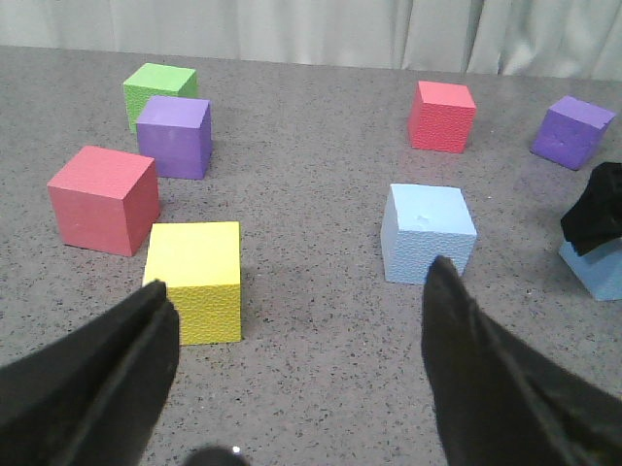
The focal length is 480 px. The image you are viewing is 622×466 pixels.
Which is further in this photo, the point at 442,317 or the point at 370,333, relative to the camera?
the point at 370,333

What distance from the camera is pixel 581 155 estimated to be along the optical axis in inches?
21.71

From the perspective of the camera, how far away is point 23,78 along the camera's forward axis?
25.00 inches

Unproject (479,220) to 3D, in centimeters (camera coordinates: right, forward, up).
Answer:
(16.6, 47.4, -0.9)

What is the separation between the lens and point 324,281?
39.1cm

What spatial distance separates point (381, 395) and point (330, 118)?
39.0 cm

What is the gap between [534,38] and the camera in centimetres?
76.2

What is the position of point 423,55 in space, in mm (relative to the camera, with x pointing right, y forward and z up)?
(178, 764, 249)

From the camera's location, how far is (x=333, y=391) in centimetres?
31.5

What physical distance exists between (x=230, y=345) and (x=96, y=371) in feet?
0.88

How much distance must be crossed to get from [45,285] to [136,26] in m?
0.48

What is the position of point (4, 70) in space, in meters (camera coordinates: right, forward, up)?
(-0.417, 0.651, 0.192)

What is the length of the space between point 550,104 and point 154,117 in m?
0.57

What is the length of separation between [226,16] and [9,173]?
1.274 ft

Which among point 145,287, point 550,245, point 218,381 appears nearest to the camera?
point 145,287

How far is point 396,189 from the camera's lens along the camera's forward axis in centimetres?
40.0

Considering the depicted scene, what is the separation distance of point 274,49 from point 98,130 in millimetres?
317

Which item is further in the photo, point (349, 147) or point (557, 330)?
point (349, 147)

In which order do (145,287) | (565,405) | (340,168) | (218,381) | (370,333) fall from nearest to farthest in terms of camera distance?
1. (565,405)
2. (145,287)
3. (218,381)
4. (370,333)
5. (340,168)

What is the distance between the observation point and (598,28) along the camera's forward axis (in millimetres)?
759

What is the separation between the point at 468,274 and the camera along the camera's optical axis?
1.355 ft

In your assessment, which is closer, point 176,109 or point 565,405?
point 565,405

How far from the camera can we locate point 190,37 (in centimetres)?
72.7
